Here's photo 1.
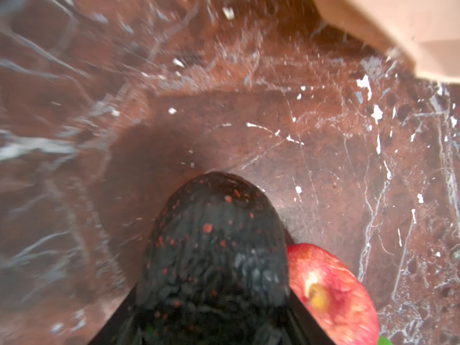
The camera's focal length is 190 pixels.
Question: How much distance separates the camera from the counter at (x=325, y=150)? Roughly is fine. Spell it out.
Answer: fifteen centimetres

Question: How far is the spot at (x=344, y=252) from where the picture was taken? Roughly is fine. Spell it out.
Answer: sixteen centimetres

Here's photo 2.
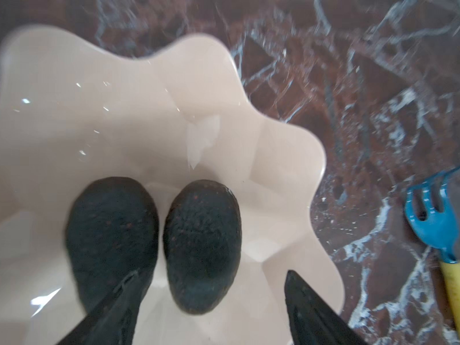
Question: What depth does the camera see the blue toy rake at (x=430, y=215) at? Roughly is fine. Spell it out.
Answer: twenty-seven centimetres

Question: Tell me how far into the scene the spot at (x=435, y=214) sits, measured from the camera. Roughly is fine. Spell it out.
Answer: twenty-seven centimetres

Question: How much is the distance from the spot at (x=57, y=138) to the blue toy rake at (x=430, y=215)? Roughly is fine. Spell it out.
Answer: forty centimetres

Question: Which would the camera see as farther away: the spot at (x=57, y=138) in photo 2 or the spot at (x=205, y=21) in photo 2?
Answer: the spot at (x=205, y=21) in photo 2

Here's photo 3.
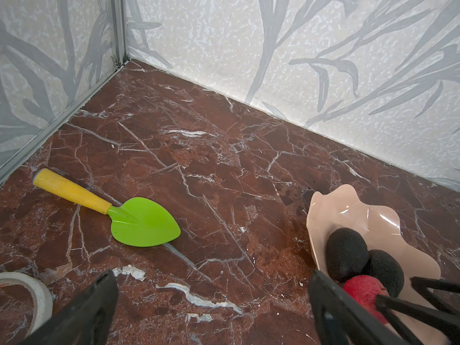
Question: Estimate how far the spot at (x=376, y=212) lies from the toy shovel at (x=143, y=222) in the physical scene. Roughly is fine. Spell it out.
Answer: forty-five centimetres

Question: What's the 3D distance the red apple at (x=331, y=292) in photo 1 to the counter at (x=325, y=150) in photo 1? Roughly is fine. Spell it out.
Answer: nine centimetres

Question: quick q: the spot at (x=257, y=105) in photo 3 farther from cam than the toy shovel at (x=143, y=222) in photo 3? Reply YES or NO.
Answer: YES

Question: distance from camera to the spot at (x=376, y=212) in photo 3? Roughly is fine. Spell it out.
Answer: forty-two centimetres

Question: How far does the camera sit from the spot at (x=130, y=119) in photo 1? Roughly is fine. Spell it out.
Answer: ten centimetres

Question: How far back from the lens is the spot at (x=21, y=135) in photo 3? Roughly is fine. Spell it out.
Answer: thirty-two centimetres

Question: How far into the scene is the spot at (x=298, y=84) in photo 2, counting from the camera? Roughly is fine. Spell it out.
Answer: twenty-three centimetres

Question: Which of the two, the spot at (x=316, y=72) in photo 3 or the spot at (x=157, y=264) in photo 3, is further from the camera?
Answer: the spot at (x=316, y=72) in photo 3

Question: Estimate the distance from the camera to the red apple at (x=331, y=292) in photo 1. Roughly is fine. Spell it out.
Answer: ten centimetres

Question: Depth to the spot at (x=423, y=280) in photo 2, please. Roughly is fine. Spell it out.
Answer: twenty-six centimetres

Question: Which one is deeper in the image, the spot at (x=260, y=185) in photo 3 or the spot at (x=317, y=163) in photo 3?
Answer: the spot at (x=317, y=163) in photo 3

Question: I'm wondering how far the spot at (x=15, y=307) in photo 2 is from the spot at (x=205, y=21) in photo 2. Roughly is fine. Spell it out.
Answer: twenty-six centimetres

